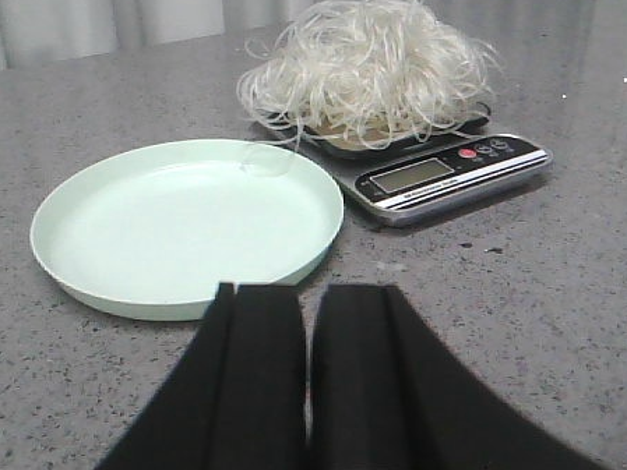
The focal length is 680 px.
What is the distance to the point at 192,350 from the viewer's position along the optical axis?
94 mm

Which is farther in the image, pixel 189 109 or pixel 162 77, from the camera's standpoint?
pixel 162 77

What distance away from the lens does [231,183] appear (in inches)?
18.59

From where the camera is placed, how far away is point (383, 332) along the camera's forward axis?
104 mm

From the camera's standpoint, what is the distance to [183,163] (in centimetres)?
48.7

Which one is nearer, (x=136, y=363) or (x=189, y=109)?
(x=136, y=363)

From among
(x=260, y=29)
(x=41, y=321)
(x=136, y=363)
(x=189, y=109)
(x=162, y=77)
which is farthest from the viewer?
(x=260, y=29)

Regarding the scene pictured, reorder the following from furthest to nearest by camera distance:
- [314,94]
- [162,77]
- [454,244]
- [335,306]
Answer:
[162,77]
[314,94]
[454,244]
[335,306]

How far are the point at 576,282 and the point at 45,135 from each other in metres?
0.416

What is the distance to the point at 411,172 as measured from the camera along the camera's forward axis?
44.7 cm

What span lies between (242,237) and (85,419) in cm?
14.4

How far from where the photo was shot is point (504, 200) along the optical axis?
1.502ft

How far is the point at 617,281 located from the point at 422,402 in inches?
13.36

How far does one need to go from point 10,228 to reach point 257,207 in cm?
15.7

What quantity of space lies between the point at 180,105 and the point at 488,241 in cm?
31.7

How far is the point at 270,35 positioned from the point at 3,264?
1.537 feet

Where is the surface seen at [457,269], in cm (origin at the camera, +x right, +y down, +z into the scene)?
(8.2, 2.0, 39.3)

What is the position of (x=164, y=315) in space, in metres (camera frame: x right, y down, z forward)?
(-0.074, 0.040, 0.346)

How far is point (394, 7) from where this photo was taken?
19.00 inches

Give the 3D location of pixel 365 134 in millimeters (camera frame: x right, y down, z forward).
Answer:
(36, -69, 465)

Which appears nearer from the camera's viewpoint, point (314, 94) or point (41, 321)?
point (41, 321)

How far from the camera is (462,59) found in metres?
0.457

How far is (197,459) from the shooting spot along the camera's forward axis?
7.3 cm
